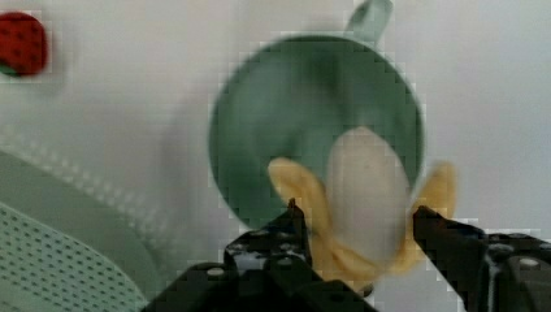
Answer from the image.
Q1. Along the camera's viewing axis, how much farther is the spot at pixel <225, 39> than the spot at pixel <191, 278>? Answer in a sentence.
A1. My estimate is 17.9 centimeters.

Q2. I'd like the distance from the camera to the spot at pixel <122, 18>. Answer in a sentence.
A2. The spot at pixel <122, 18> sits about 28.2 centimeters away.

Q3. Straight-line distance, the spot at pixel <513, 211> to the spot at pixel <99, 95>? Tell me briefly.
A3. Straight line: 29.7 centimeters.

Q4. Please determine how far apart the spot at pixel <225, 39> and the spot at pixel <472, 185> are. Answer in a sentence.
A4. It comes to 19.7 centimeters.

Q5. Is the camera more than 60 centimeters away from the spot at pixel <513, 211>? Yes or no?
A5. No.

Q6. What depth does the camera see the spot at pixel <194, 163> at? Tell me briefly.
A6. Roughly 28.3 centimeters from the viewpoint.

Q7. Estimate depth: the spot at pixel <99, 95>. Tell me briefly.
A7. Somewhere near 28.5 centimeters.

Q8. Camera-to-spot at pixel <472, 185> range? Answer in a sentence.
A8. It's roughly 27.3 centimeters from the lens.

